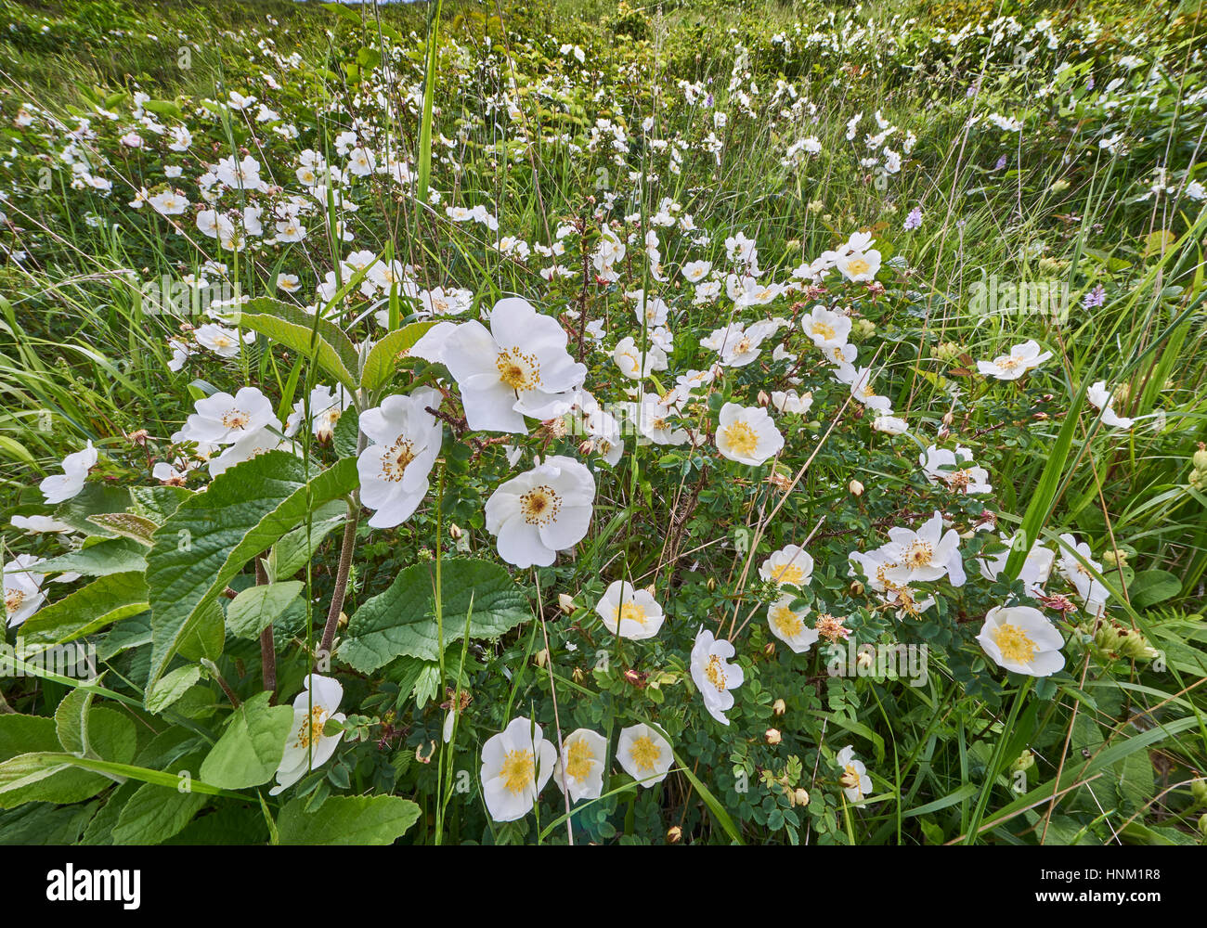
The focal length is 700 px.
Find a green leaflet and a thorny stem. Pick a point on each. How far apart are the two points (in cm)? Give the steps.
Green leaflet: at (226, 538), depth ~ 20.5 cm
Thorny stem: at (343, 565), depth ~ 24.4 cm
Difference in the image plane ~ 2.4 cm
Depth difference = 24.4 - 20.5 = 3.9 cm
Straight-line distance = sqrt(difference in the image plane**2 + depth difference**2) = sqrt(2.4**2 + 3.9**2) = 4.6 cm
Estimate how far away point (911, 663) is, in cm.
29.6
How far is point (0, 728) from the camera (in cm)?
23.7
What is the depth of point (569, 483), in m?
0.244
